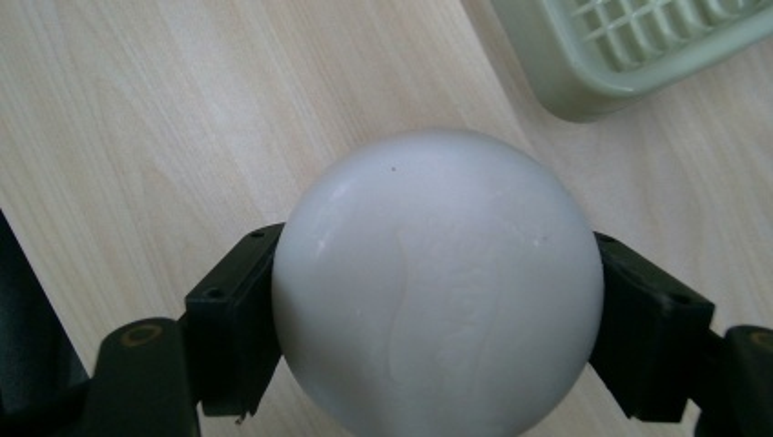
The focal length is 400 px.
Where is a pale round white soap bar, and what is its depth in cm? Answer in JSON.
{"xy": [438, 283], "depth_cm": 6.7}
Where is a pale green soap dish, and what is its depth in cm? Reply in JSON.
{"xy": [608, 37], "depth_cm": 13.4}
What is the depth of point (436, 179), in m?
0.068
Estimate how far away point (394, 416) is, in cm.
7.2
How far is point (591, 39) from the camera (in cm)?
13.3
